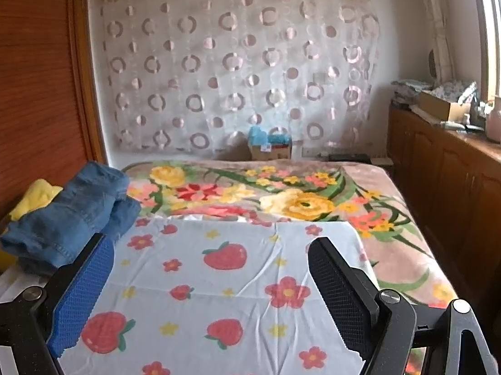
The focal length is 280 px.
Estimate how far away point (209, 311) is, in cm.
36.2
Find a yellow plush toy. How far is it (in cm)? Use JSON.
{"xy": [40, 192], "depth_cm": 79.7}
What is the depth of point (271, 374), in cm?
25.2
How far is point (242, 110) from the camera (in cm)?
216.3
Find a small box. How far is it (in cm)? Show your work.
Pixel: (259, 151)
Edges: (251, 153), (291, 150)
Size in the image = sqrt((291 - 251)**2 + (153 - 150)**2) = 40 px
Actual size ~ 29.3 cm
Distance = focal length * actual size / size in the image = 280 * 29.3 / 40 = 205.1 cm
